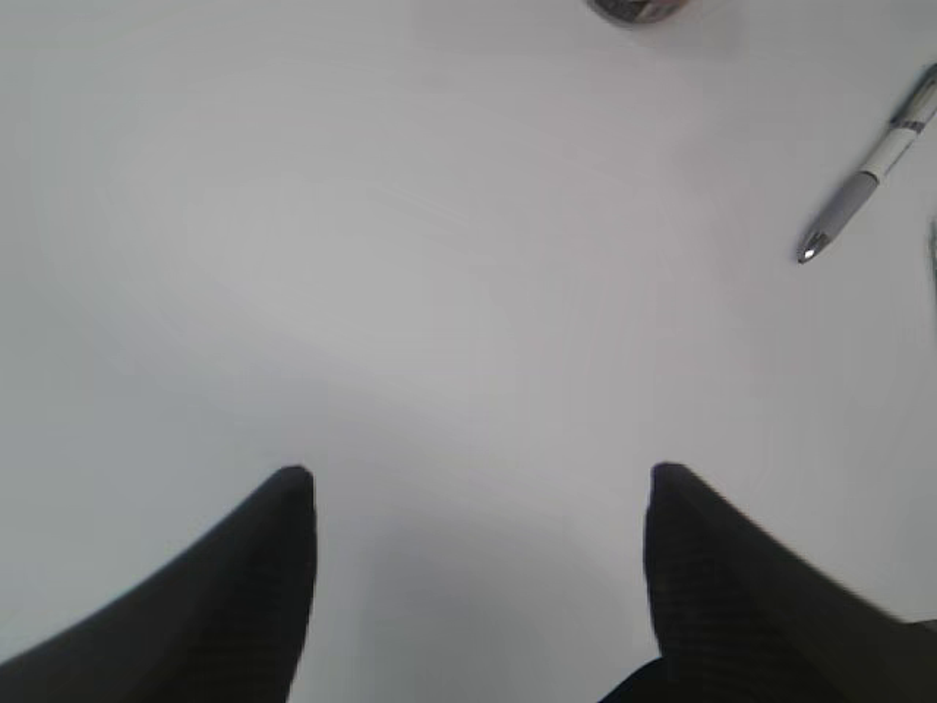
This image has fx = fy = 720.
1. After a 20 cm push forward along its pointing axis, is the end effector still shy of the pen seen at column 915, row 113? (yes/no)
yes
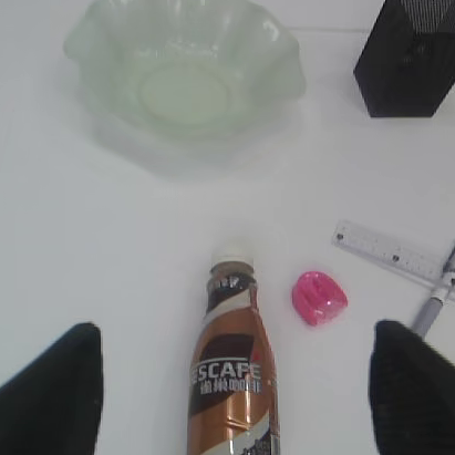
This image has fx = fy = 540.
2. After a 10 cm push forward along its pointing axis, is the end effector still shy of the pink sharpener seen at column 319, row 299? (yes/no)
yes
